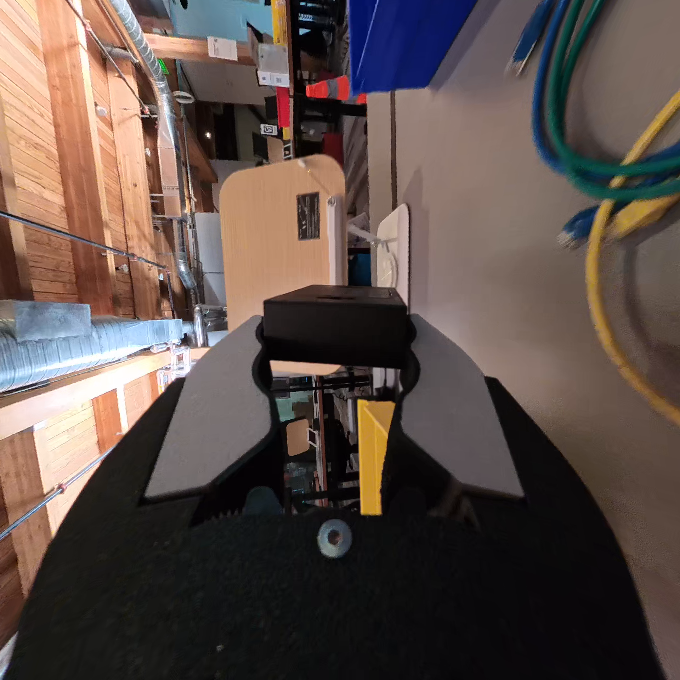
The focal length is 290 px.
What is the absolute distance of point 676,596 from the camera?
0.506ft

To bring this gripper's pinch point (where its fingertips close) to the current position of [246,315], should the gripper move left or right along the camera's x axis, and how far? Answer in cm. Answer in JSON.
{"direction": "left", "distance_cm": 16.8}

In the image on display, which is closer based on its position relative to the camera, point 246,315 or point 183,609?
point 183,609

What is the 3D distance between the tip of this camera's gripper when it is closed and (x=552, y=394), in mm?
192

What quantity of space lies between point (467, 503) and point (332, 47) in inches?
239.58

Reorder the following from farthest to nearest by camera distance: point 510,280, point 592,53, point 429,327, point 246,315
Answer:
point 246,315 → point 510,280 → point 592,53 → point 429,327

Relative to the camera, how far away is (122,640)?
39 mm

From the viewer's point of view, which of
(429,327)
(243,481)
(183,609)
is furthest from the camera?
(429,327)

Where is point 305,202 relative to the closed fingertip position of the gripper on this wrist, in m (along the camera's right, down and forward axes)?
(-0.053, -0.206, 0.306)

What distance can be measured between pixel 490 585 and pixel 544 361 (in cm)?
23.2

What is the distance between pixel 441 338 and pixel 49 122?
5251 mm

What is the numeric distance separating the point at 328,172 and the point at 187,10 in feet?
22.851

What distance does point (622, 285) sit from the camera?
17.1cm

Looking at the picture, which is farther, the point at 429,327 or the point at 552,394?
the point at 552,394

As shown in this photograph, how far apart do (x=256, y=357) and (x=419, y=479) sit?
0.062 meters

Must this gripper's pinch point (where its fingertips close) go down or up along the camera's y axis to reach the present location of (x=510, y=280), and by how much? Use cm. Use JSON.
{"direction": "up", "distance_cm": 4.4}

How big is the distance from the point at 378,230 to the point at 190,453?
61.5cm

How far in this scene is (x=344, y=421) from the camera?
12.369 feet

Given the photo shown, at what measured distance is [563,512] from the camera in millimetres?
56

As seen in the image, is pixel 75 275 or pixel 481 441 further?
pixel 75 275

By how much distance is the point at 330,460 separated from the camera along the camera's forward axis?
2828mm

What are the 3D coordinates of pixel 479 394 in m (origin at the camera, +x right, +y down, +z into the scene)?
(0.041, 0.016, 0.083)

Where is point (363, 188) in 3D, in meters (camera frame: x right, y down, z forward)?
(0.257, -1.651, 3.118)

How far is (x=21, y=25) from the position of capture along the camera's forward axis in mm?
2983

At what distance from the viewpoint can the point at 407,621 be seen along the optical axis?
0.132 ft

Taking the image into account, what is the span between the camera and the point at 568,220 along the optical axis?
20.2 cm

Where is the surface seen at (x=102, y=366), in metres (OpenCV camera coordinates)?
(-2.792, 0.311, 3.359)
